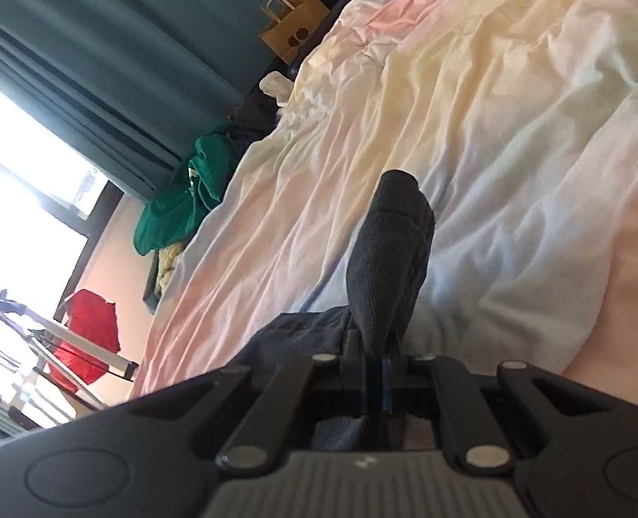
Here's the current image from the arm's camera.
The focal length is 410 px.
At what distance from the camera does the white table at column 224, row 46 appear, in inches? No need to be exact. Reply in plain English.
No white table in view, so I can't say.
